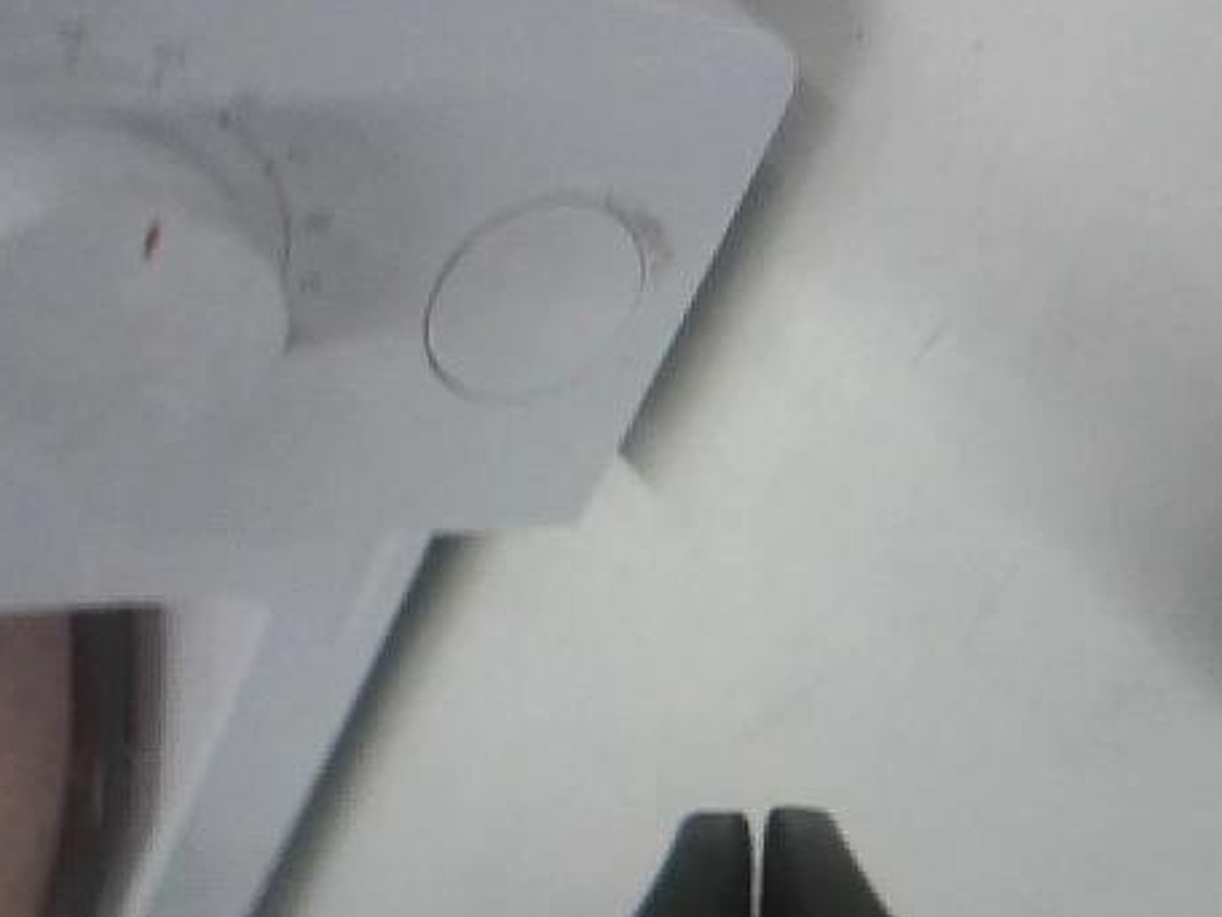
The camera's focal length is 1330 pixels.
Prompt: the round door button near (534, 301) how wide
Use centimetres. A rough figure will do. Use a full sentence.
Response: The estimated width of the round door button near (534, 301) is 3 centimetres.

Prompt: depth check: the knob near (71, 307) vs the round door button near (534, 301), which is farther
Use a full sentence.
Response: Of the knob near (71, 307) and the round door button near (534, 301), the camera is farther from the round door button.

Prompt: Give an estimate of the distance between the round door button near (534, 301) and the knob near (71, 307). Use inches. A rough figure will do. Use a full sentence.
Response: The knob near (71, 307) lies at a distance from the round door button near (534, 301) of about 3 inches.

